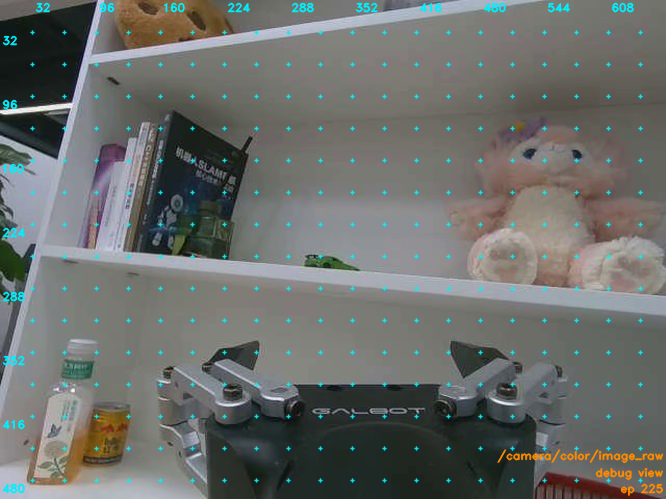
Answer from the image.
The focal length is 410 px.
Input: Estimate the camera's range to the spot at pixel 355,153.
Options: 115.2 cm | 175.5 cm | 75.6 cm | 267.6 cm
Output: 75.6 cm
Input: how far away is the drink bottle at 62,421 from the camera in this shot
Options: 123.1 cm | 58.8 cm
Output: 58.8 cm
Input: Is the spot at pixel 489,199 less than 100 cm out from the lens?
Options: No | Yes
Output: Yes
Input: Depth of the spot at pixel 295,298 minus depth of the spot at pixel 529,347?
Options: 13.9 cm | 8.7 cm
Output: 13.9 cm
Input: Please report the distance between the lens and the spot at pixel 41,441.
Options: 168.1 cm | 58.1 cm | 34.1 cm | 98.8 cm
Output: 58.1 cm
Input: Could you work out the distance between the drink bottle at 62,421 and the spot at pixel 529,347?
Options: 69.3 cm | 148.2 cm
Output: 69.3 cm
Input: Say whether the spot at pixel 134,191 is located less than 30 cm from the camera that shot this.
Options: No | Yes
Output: No
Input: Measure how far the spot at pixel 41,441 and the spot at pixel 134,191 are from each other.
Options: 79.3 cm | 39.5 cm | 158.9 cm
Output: 39.5 cm
